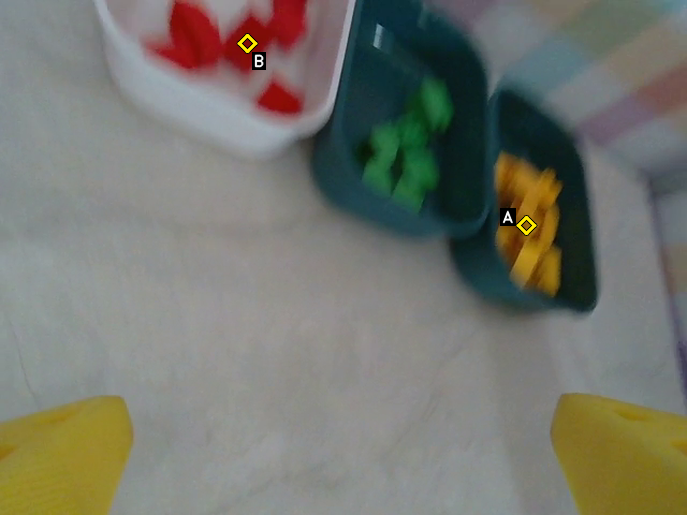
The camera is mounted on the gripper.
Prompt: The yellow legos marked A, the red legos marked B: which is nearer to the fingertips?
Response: red legos

